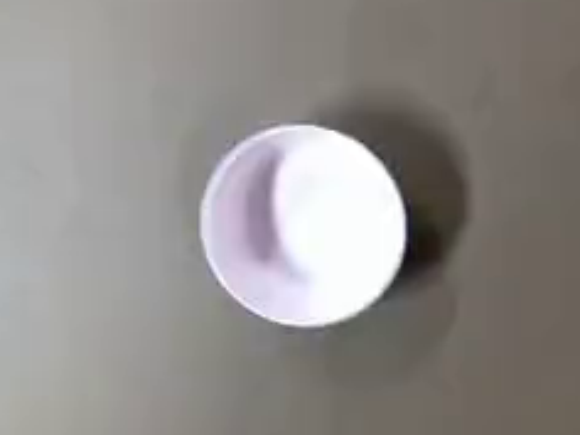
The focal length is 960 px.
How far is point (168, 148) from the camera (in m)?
0.603
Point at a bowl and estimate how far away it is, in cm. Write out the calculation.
Position in the image: (301, 227)
Endpoints: (200, 226), (406, 226)
Span in pixels = 406 - 200 = 206 px
Physical span ≈ 12.2 cm
Distance from the camera = focal length × physical span / span in pixels = 960 × 12.2 / 206 = 56.9 cm
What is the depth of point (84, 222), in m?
0.613
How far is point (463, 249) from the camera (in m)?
0.600
